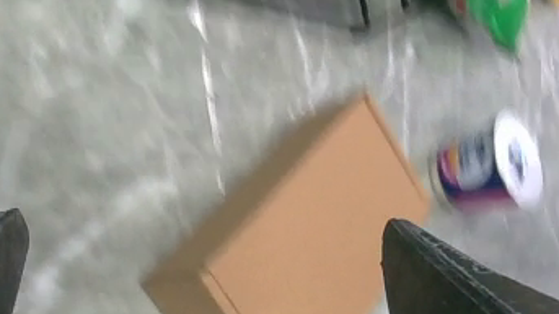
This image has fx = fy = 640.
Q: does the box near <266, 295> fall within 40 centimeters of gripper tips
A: yes
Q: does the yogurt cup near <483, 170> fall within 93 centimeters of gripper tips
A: yes
